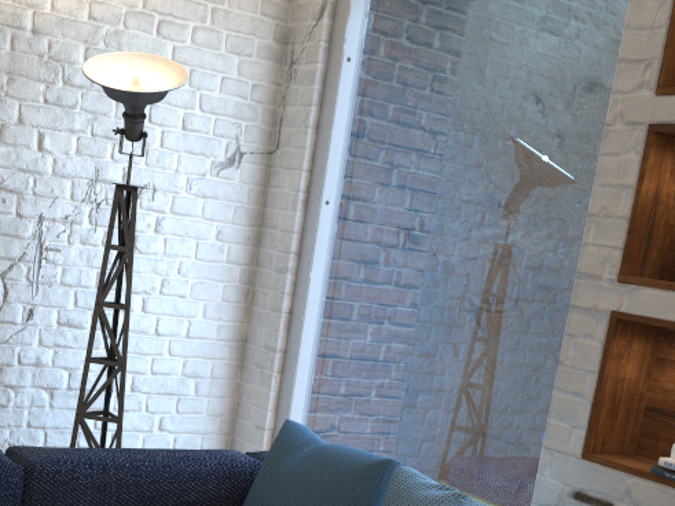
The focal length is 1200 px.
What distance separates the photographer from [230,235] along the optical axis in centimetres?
461

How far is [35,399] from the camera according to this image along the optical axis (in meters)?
4.20

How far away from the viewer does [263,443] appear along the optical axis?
14.8ft

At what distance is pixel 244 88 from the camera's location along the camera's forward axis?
4586mm

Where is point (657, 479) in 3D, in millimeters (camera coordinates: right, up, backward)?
(750, -526, -2799)

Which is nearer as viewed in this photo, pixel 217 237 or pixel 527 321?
pixel 527 321

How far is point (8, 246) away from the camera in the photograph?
411 centimetres

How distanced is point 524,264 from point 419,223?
0.52 meters

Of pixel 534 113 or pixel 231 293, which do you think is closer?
pixel 534 113

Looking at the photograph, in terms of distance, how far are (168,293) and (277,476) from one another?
1.30 metres

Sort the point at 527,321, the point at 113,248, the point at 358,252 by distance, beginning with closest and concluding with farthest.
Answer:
the point at 527,321
the point at 113,248
the point at 358,252

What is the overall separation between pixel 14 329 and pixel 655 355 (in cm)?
220

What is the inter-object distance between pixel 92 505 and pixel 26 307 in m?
1.12

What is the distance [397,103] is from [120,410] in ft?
4.58

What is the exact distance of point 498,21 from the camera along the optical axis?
3.88 meters

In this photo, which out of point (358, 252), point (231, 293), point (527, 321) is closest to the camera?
point (527, 321)

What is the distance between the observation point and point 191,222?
4506 mm

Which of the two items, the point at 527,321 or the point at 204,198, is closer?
the point at 527,321

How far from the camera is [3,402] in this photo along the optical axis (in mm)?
4135

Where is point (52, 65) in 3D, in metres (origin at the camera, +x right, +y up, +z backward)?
(-0.95, 0.62, -4.16)

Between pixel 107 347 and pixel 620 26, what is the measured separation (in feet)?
6.12

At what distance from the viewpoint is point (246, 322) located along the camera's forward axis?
4.68 metres

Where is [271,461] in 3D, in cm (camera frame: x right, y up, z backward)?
(-19, -60, -343)
